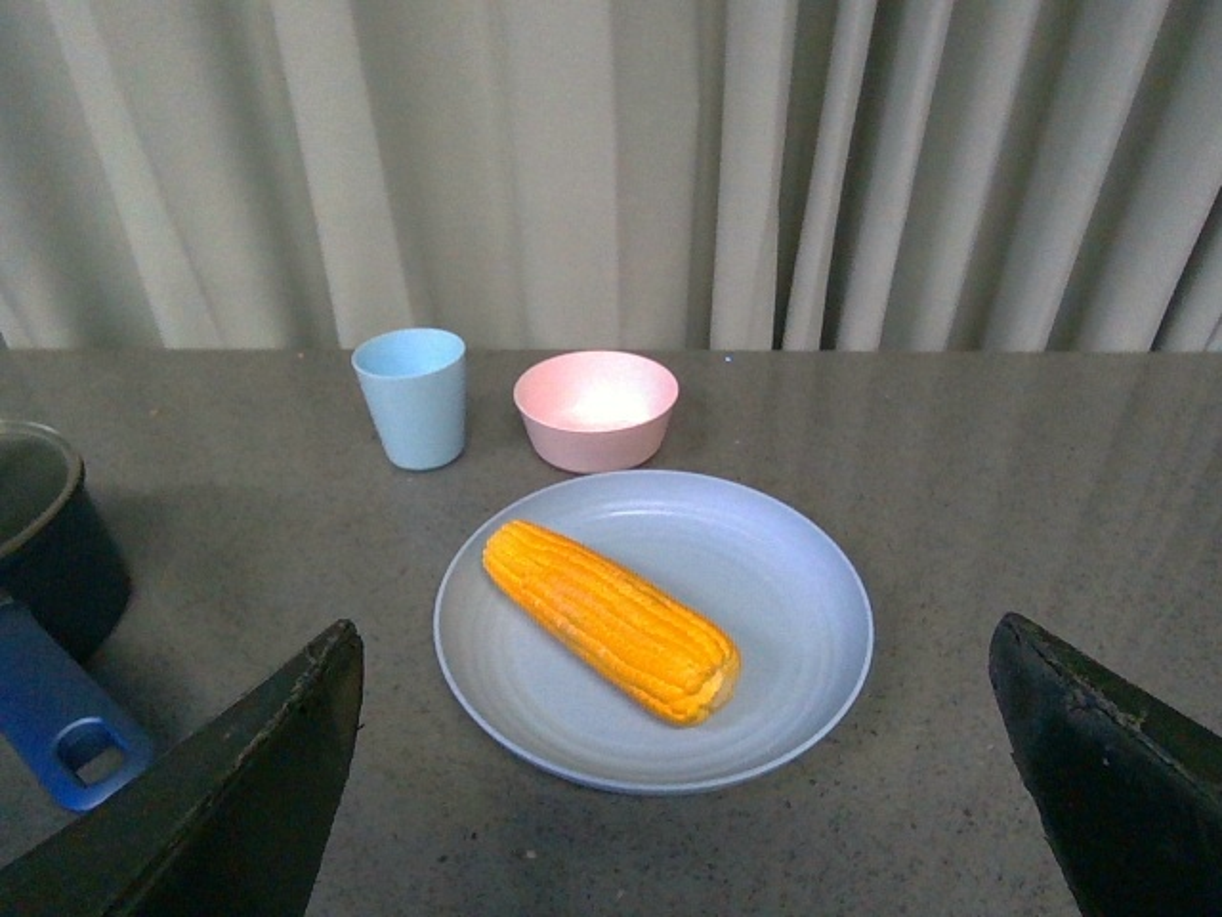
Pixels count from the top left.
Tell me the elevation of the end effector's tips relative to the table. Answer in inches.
9.2 in
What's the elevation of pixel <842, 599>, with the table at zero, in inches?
0.9 in
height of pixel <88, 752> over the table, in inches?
3.0 in
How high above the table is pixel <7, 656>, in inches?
3.5 in
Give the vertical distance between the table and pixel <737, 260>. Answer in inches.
3.9 in
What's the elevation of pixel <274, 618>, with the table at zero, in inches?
0.0 in
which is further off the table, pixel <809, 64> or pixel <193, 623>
pixel <809, 64>
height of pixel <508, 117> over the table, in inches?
8.4 in
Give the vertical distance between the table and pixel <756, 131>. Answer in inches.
8.1 in
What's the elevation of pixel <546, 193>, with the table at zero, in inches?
6.0 in
